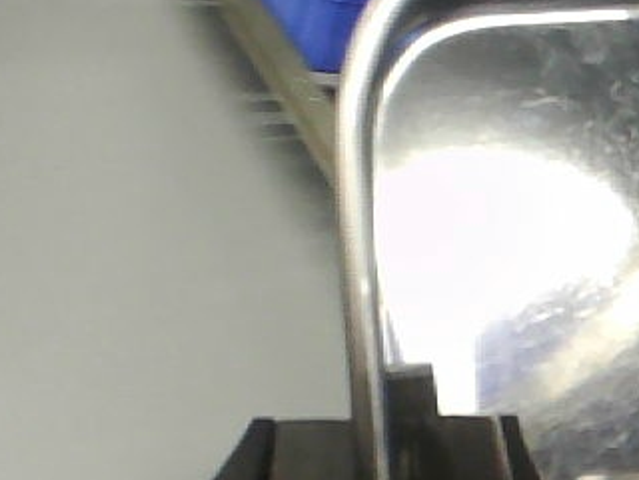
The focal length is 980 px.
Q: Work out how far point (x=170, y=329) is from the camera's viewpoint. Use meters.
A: 1.533
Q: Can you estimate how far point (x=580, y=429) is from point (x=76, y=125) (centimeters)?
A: 177.9
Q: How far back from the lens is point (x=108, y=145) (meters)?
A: 1.852
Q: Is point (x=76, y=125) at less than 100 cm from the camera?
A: nope
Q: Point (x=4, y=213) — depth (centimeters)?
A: 166.9
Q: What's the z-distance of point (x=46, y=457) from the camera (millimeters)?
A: 1331
